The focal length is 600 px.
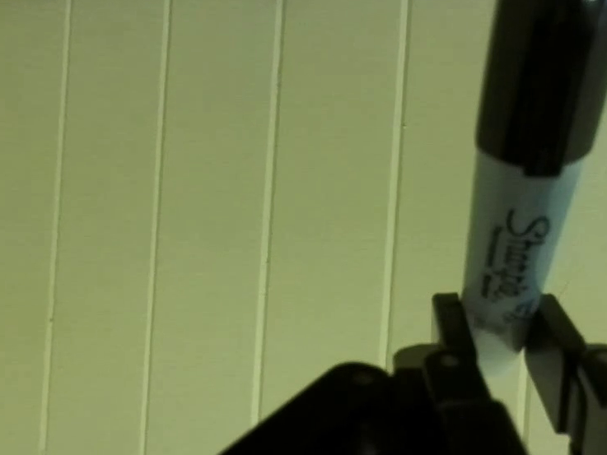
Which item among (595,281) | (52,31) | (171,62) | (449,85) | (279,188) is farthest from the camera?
(52,31)

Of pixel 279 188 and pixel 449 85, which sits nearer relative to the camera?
pixel 449 85

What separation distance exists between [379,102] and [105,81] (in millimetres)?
200

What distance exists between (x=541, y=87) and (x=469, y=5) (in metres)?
0.268

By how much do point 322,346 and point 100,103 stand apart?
0.757 ft

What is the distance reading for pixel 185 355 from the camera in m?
0.408

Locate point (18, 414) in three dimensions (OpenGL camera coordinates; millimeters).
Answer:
(-204, -136, -467)

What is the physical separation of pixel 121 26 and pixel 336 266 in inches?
8.88

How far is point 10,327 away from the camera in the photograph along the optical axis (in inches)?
18.60

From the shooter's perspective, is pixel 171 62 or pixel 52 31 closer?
pixel 171 62

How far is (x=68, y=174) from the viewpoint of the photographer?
45.4 centimetres

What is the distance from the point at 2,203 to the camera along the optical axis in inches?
18.88

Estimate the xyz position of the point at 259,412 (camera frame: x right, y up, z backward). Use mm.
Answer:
(-27, -117, -384)

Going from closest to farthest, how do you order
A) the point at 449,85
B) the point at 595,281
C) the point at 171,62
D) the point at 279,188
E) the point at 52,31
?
1. the point at 595,281
2. the point at 449,85
3. the point at 279,188
4. the point at 171,62
5. the point at 52,31

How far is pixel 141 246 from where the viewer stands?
0.427 metres

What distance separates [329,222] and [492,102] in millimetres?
266

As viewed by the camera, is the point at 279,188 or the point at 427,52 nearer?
the point at 427,52

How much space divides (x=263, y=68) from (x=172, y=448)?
0.836 feet

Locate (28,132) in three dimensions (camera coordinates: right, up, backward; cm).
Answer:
(-19.4, 6.7, -47.1)

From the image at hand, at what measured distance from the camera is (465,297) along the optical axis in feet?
0.481

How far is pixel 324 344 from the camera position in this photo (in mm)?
367

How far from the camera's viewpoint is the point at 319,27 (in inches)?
14.77

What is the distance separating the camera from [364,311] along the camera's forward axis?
1.169 feet
